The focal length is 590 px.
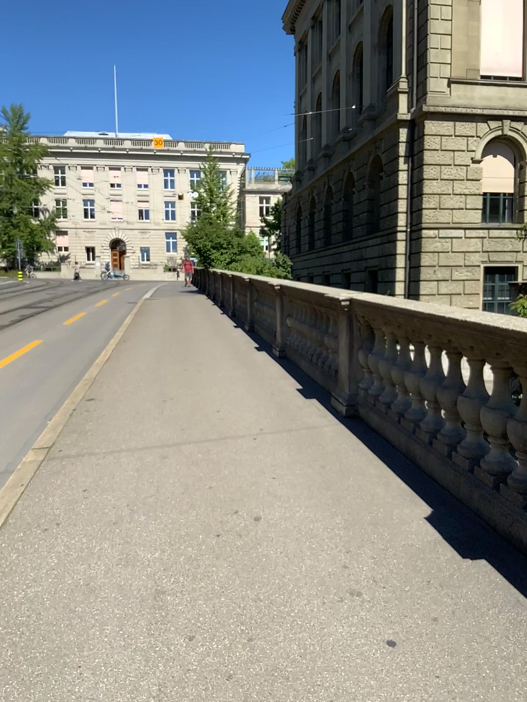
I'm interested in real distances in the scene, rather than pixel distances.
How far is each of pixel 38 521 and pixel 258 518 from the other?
1.22 metres

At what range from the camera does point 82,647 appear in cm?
220

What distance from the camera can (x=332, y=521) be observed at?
10.3ft

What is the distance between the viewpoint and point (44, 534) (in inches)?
123

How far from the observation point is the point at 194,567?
8.95 feet

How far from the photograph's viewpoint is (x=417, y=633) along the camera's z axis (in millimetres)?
2203

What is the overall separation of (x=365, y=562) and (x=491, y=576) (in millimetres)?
543

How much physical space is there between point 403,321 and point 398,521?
1.40 metres

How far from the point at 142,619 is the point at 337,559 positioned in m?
0.92

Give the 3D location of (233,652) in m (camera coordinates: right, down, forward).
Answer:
(-0.11, 1.10, 2.14)

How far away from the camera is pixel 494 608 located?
7.66ft

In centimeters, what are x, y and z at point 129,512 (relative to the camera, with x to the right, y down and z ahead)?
(-77, 93, 336)

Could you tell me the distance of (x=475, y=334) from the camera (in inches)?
119

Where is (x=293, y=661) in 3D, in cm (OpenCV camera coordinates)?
(10, 110, 209)

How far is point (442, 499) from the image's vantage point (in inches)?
132

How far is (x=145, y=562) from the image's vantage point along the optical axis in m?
2.80
